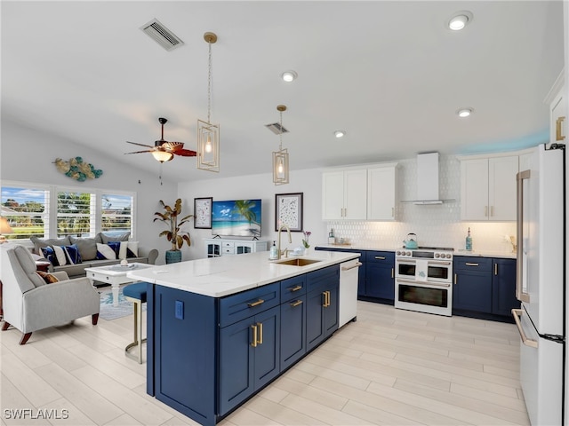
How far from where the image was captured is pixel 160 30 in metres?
2.87

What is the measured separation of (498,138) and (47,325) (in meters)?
6.25

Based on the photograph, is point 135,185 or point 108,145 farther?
point 135,185

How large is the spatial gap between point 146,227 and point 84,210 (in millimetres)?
1527

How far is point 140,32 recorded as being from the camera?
9.77 feet

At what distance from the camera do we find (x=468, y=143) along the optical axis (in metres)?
4.41

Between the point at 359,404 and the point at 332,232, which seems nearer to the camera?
the point at 359,404

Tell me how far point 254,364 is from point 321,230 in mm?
4155

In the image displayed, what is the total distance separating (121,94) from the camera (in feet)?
14.1

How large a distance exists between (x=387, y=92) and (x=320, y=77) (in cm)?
83

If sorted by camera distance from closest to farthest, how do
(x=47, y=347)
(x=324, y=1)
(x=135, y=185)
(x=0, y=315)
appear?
(x=324, y=1) → (x=47, y=347) → (x=0, y=315) → (x=135, y=185)

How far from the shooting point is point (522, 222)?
2229 millimetres

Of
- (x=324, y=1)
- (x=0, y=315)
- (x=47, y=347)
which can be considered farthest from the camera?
(x=0, y=315)

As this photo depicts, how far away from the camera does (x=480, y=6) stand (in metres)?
2.31

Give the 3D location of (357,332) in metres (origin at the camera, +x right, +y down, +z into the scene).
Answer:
(0.92, 1.50, 3.73)

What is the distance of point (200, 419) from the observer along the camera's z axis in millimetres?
2018

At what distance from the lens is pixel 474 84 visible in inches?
126

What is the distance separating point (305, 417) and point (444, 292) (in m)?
3.24

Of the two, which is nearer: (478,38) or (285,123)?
(478,38)

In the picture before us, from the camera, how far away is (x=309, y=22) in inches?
103

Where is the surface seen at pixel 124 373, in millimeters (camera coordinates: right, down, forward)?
(-1445, 1445, 2670)

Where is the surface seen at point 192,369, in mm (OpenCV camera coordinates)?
(-635, 1082, 2045)

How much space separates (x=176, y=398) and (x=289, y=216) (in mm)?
4689
